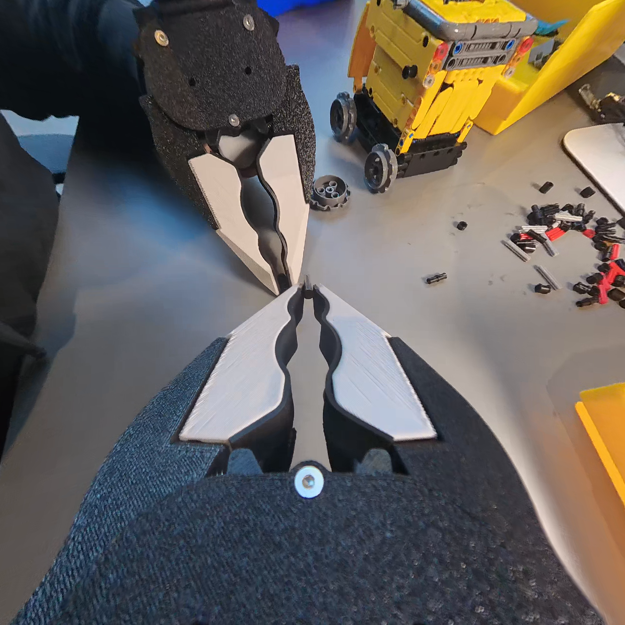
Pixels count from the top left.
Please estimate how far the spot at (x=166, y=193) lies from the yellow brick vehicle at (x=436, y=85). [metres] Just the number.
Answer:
0.243
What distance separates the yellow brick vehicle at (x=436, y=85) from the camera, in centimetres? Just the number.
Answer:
19.6
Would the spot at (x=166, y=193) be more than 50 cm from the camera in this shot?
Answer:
no
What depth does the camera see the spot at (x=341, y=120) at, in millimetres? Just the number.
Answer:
260
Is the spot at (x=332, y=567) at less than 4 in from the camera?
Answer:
yes
